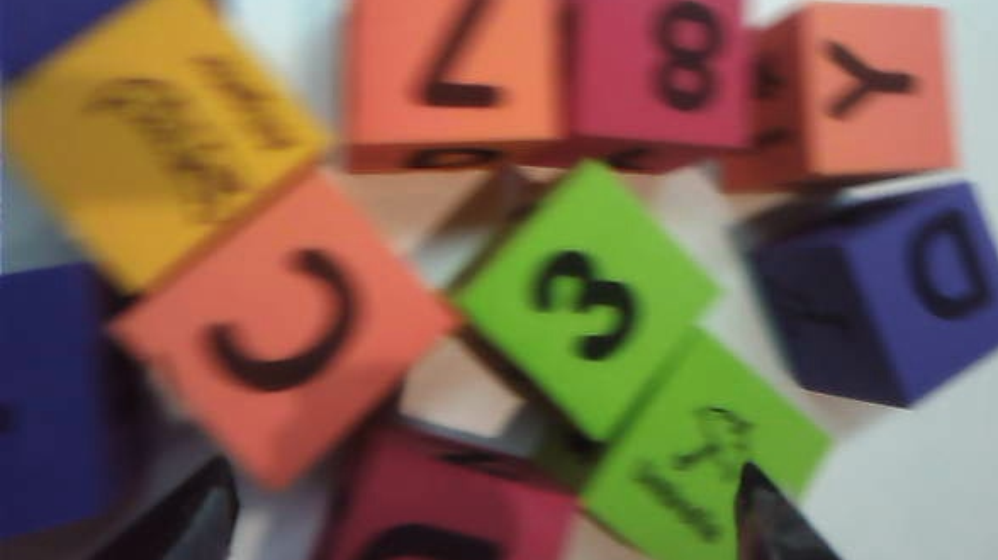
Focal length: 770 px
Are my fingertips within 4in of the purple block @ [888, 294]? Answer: No
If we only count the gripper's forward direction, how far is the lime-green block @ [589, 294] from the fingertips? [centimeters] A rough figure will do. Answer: Roughly 9cm.
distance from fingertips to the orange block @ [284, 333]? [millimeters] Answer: I'd put it at 86mm.
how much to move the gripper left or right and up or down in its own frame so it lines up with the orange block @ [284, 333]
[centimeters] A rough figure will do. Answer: Go 5cm left and 3cm down.
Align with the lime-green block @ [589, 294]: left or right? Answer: For the lime-green block @ [589, 294], it's right.
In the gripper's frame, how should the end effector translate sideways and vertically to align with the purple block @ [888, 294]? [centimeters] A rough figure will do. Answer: It's 10cm right and 5cm down in the gripper's frame.
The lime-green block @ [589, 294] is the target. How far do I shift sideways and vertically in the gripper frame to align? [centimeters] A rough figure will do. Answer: It's 2cm right and 4cm down.
